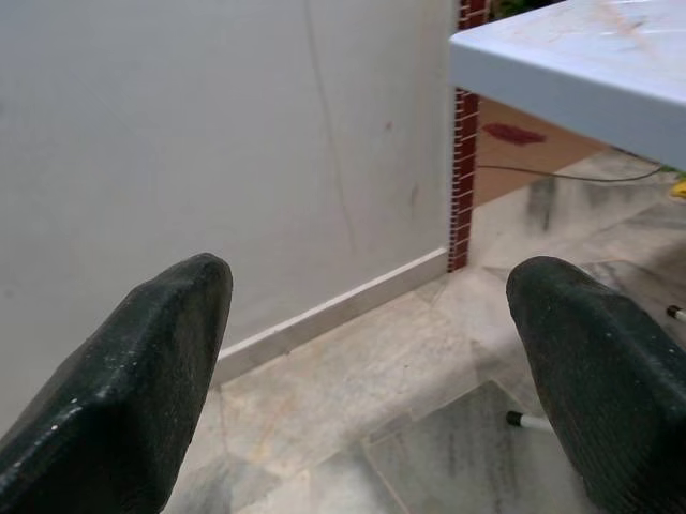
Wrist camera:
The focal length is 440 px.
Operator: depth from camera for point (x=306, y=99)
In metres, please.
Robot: Approximately 0.802 m.
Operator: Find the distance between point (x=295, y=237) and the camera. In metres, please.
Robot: Approximately 0.935 m.
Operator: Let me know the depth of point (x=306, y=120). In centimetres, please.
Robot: Approximately 82.1 cm.
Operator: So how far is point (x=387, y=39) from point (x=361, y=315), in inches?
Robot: Approximately 26.0 in.
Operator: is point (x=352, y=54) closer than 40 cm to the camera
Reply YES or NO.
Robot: NO.
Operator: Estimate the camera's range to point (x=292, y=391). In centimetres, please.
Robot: Approximately 100.3 cm.
